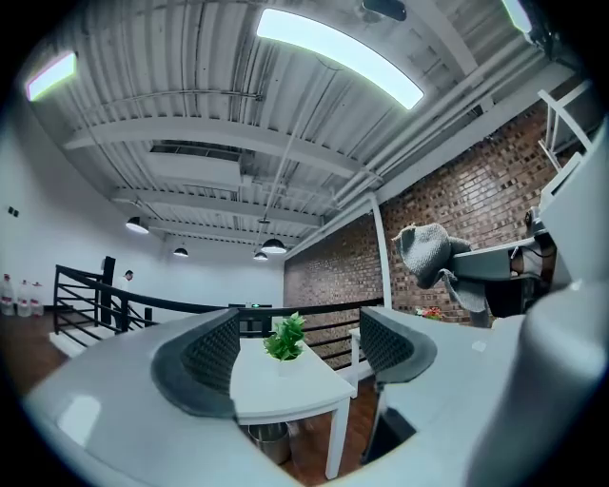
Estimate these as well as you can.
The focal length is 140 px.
depth to the point at column 182, row 198 - 2.64 meters
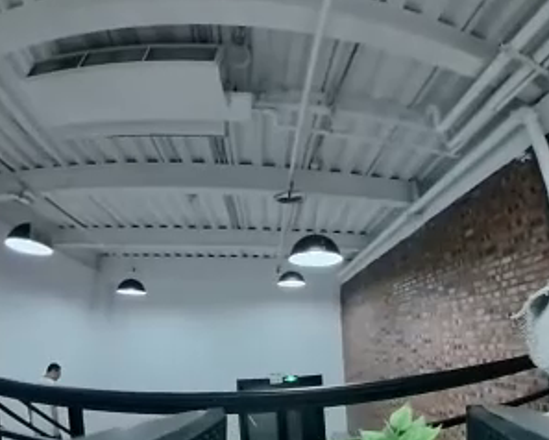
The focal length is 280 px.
depth to the point at column 546, row 211 - 1.31 meters
